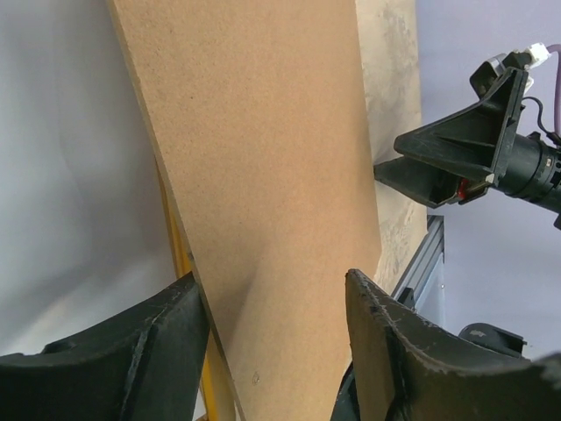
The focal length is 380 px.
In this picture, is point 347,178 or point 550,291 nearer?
point 347,178

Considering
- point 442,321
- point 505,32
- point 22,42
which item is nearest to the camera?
point 22,42

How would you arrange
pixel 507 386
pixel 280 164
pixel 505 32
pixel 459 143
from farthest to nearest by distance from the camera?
pixel 505 32
pixel 459 143
pixel 280 164
pixel 507 386

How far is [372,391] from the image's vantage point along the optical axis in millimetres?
95

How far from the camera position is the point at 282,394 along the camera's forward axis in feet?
0.649

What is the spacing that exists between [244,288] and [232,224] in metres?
0.029

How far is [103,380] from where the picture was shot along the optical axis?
2.52 inches

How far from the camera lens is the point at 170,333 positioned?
0.317 feet

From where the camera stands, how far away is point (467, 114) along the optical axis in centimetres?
31.1

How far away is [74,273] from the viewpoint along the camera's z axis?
15.7 centimetres

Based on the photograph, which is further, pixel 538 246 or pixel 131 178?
pixel 538 246

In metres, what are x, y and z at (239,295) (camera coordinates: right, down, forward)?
(-0.017, 0.036, 0.160)

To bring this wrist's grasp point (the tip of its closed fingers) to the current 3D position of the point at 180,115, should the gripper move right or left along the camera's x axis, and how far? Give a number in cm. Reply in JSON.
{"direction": "left", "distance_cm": 3.4}

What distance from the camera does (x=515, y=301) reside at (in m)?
0.650

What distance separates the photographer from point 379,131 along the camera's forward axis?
1.345 ft

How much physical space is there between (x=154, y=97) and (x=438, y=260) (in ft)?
2.145

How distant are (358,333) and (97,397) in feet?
0.251

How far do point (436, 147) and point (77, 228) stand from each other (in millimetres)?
271

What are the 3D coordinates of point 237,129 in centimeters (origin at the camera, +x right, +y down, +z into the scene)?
(-1.8, -3.5, 16.3)

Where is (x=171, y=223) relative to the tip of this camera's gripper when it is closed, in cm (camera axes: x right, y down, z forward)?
(-5.4, -1.9, 4.3)

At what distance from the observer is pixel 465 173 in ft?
0.998

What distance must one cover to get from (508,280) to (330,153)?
543 millimetres

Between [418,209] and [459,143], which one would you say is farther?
[418,209]

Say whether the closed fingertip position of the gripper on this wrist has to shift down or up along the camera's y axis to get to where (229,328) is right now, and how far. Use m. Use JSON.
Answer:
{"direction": "down", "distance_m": 0.022}

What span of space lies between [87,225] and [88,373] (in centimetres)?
11.5

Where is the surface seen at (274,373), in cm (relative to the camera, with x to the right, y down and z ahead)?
(-0.3, 8.3, 19.1)

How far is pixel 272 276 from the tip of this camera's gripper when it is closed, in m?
0.041
